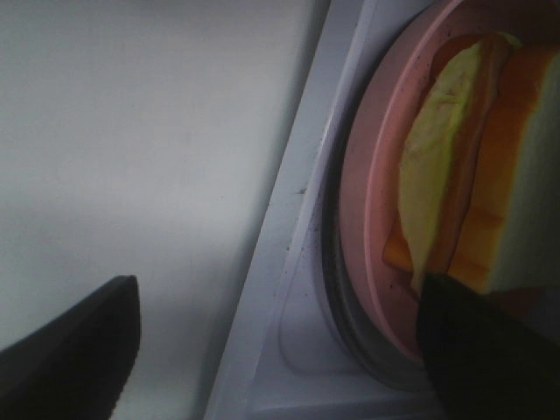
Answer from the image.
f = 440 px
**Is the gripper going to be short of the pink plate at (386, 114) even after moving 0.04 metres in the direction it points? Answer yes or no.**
yes

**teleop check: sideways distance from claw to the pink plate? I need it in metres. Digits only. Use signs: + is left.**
-0.045

